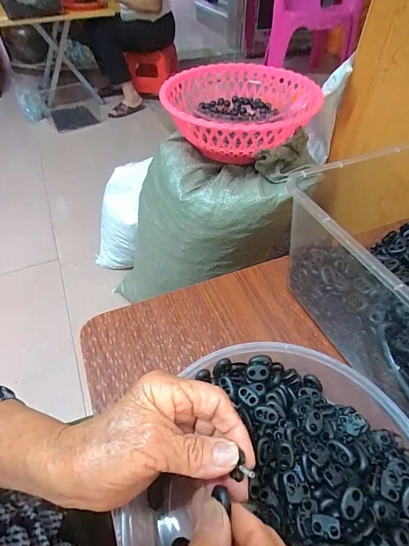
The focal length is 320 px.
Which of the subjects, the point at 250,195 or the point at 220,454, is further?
the point at 250,195

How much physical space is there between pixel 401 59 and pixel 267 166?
0.868ft

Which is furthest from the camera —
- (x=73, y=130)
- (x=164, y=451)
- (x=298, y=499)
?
(x=73, y=130)

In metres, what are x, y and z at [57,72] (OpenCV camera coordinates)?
(-0.989, -1.343, 2.143)

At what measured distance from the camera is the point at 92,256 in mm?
1241

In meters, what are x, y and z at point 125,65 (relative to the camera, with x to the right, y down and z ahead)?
(-0.482, -1.271, 1.952)

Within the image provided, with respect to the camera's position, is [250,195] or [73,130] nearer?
[250,195]

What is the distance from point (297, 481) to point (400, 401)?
0.112 metres

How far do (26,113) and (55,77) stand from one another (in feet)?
1.493

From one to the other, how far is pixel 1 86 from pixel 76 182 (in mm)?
1190

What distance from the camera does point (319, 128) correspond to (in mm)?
699

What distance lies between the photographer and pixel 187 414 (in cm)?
21.0

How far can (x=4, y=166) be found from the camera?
65.00 inches

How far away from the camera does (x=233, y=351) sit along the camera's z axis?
297 mm

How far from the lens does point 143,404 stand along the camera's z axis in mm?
198

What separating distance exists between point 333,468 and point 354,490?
20 mm

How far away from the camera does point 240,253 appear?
656mm

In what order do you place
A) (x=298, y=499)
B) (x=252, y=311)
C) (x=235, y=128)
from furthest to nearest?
(x=235, y=128) → (x=252, y=311) → (x=298, y=499)

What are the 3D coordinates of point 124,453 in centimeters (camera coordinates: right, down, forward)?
(-4.5, 10.2, 18.0)

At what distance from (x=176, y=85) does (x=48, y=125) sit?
1.577m

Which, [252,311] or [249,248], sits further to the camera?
[249,248]

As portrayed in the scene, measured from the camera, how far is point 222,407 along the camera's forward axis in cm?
20.9

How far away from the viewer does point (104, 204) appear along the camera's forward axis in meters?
1.001
